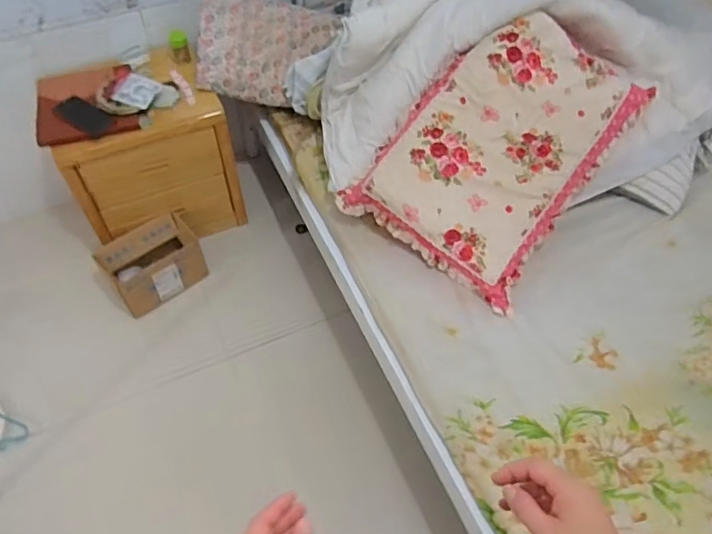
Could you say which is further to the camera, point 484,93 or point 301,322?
point 301,322

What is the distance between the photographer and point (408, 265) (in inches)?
53.71

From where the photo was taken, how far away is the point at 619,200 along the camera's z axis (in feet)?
5.09

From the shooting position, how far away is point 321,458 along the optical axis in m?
1.61

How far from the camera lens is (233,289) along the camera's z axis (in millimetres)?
1875

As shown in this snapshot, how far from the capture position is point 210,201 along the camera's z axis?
1812mm

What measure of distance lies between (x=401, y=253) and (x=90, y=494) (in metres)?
1.04

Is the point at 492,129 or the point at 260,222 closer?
the point at 492,129

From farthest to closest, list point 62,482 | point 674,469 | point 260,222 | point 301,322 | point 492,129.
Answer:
point 260,222, point 301,322, point 62,482, point 492,129, point 674,469

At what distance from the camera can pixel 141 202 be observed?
66.19 inches

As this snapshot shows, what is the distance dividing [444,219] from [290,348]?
0.70 metres

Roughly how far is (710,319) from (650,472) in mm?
461

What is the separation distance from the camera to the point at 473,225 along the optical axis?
1.29 m

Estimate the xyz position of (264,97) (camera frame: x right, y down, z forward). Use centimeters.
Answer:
(-27.4, -50.6, 166.2)

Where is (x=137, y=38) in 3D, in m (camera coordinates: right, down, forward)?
(-0.660, -0.690, 1.669)

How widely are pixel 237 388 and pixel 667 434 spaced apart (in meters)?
1.11

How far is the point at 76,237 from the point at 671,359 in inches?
69.82

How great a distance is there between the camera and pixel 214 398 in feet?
5.30

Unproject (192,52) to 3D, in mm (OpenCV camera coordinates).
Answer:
(-498, -655, 1687)

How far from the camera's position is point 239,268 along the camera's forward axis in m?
1.92

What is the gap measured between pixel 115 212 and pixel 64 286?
395 mm

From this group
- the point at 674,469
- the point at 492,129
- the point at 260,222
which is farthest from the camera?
the point at 260,222
